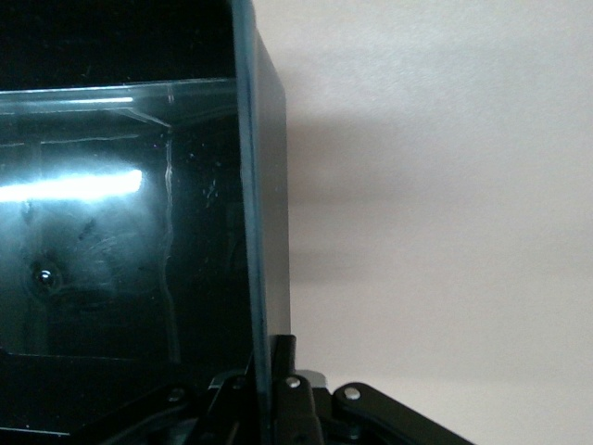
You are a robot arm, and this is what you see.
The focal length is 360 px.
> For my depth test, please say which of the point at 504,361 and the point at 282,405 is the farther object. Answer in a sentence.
The point at 504,361 is the more distant one.
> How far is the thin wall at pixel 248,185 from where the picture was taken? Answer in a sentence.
That's 3.5 inches.
